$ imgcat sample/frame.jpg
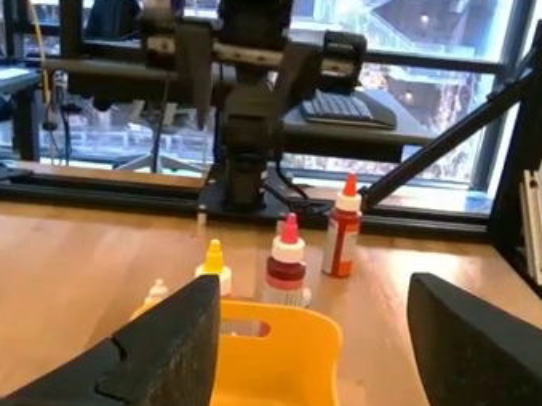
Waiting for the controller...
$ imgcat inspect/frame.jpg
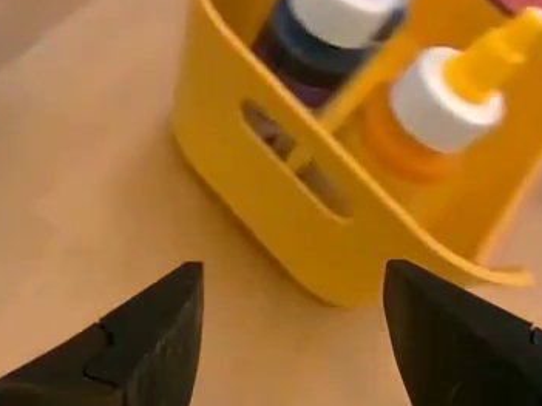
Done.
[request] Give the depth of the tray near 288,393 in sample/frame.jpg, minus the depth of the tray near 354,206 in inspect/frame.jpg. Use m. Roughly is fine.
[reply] 0.23 m
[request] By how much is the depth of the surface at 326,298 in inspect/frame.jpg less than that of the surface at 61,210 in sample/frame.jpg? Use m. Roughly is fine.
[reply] 0.50 m
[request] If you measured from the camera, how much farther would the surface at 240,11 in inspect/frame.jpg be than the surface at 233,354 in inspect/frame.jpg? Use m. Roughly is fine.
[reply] About 0.03 m
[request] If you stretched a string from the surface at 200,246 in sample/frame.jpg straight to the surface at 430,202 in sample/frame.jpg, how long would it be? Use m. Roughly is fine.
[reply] About 0.37 m
